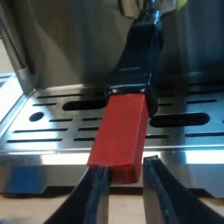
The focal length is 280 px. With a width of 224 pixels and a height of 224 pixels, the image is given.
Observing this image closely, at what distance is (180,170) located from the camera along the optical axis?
0.237 meters

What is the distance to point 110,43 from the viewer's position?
322 mm

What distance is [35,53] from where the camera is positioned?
13.92 inches

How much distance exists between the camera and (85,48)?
334 millimetres

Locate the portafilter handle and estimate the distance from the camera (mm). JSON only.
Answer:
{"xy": [136, 60], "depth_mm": 163}

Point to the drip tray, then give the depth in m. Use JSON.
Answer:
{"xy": [208, 140], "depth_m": 0.240}

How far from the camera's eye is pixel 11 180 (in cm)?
29.7

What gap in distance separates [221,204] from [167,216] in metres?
0.207

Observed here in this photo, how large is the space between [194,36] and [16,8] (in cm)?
19.6

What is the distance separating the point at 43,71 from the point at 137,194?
0.194 m

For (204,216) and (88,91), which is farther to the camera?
(88,91)

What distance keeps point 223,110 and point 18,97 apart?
269 mm

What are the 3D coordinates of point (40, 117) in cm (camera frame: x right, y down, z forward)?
(-8.4, 0.7, 33.8)

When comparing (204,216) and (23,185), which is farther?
(23,185)

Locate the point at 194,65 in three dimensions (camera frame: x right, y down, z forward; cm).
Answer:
(9.1, -5.2, 31.5)

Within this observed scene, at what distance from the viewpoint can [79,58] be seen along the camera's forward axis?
343mm

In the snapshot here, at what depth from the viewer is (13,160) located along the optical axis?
0.290 metres

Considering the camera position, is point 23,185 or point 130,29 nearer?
point 130,29

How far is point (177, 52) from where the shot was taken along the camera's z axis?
311mm
